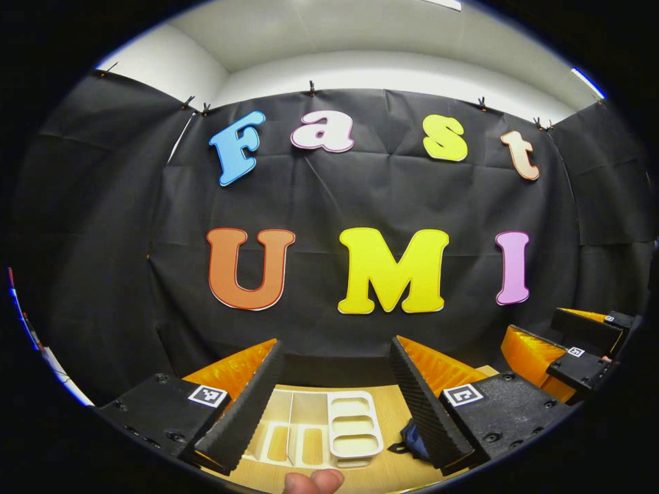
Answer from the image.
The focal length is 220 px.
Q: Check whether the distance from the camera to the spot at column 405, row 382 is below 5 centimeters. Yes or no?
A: No.
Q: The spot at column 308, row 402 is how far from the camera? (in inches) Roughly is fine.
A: Approx. 14 inches.
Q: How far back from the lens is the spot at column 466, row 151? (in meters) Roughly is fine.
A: Approx. 0.61 meters.
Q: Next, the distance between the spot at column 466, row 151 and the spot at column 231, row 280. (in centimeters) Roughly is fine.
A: Approx. 94 centimeters.
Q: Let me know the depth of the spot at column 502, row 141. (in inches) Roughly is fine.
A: Approx. 22 inches.
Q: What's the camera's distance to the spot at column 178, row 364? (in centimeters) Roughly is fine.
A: Approx. 57 centimeters.
